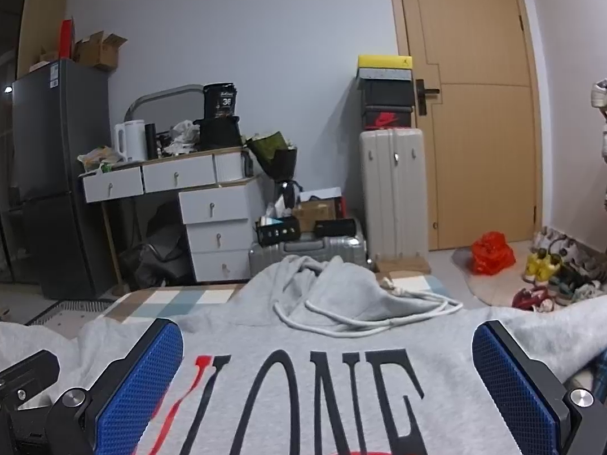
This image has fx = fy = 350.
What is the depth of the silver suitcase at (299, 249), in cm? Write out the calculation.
True size ~ 44.6 cm
Edge pixels: (249, 253), (365, 244)
Apparent size = sqrt((365 - 249)**2 + (253 - 244)**2) = 116 px
Distance from the camera = focal length * true size / apparent size = 350 * 44.6 / 116 = 134.6 cm
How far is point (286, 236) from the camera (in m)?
1.313
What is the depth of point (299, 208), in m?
1.452
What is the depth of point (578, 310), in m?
0.322
